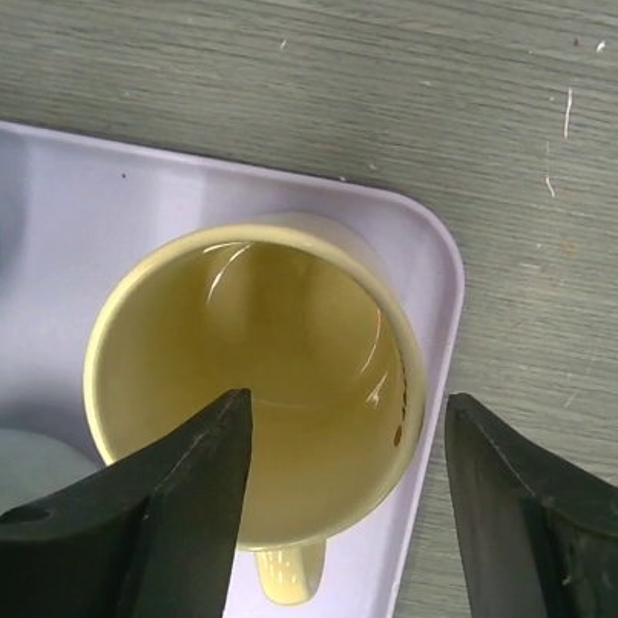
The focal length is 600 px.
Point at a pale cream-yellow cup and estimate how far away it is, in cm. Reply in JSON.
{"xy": [276, 305], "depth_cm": 22.7}
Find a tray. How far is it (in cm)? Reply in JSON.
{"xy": [82, 206], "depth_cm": 22.3}
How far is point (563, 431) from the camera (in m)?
0.246
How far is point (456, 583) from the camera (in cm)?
26.2
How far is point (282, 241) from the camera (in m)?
0.131
